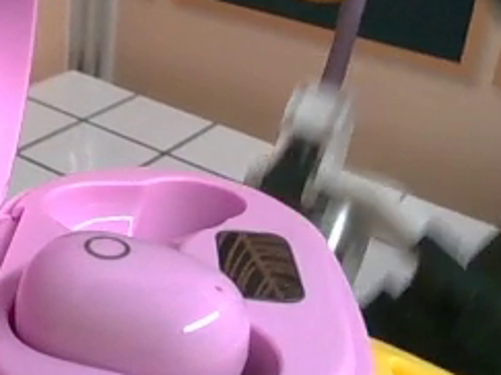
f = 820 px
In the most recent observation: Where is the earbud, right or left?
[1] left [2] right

1

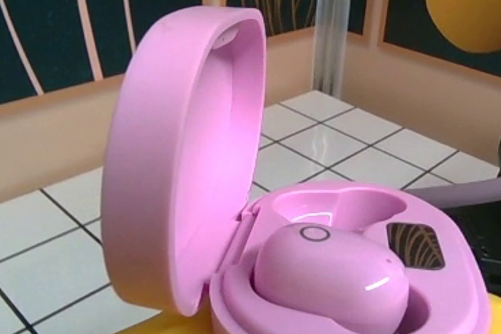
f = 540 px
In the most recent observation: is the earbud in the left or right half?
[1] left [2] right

2

